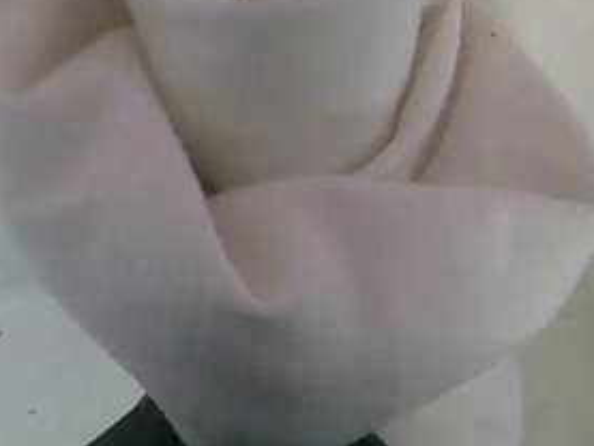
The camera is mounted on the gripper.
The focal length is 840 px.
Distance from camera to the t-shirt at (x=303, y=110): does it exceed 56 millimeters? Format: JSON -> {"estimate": true}
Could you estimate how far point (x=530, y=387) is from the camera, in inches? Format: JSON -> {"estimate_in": 8.4}
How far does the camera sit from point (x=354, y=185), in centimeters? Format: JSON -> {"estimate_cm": 10.8}
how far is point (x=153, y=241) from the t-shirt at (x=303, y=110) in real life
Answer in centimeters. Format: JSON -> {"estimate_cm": 2.8}
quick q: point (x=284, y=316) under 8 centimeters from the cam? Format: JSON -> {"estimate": false}
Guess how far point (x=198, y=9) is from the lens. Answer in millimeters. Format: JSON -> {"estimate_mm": 105}
